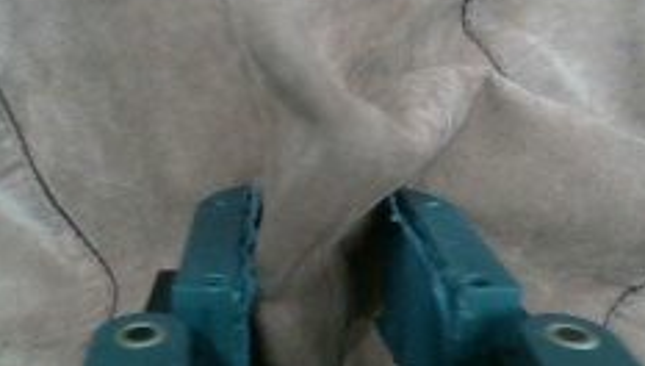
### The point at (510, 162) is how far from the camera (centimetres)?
approximately 12.4 centimetres

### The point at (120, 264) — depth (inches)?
approximately 4.9 inches

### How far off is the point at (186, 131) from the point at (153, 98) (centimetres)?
approximately 0.9 centimetres

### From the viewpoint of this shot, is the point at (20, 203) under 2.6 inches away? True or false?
false

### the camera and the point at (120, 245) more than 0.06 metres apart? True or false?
true

